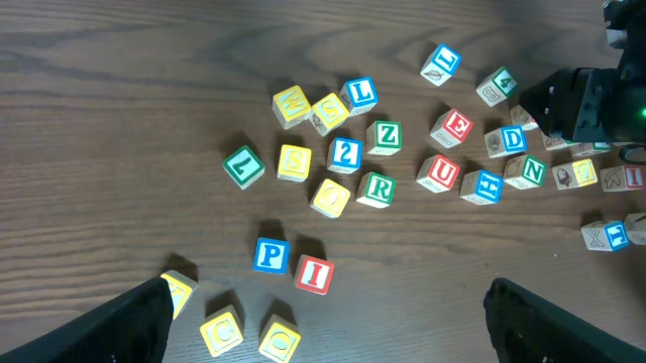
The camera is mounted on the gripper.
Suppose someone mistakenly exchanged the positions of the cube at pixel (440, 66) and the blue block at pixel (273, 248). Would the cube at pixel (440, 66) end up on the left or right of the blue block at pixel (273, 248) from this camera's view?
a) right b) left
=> b)
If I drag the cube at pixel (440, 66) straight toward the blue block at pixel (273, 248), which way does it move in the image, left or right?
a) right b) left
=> b)
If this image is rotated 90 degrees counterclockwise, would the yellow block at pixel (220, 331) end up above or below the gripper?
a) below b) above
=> a)
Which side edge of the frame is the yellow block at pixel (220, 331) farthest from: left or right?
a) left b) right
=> b)
